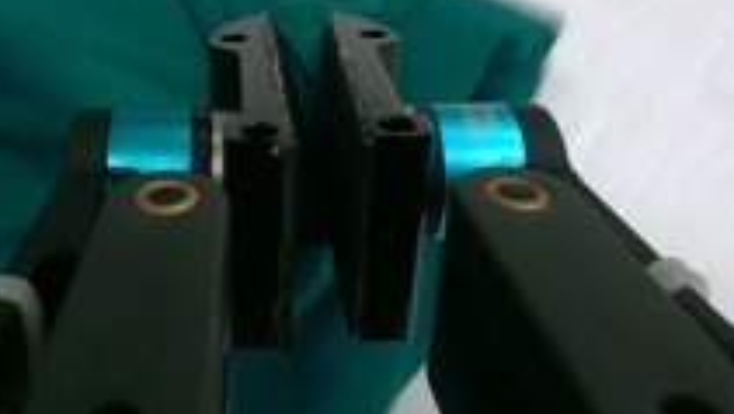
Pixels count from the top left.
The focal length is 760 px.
Could you tell me how far apart the spot at x=109, y=252 and the spot at x=15, y=335 really are? Answer in cm. Digits only.
Answer: 1.1
Of the spot at x=286, y=126 and the spot at x=95, y=238, which lies nearer to the camera?
Answer: spot at x=95, y=238
From the camera's point of view, which is nearer: the spot at x=15, y=335 or the spot at x=398, y=363?
Answer: spot at x=15, y=335
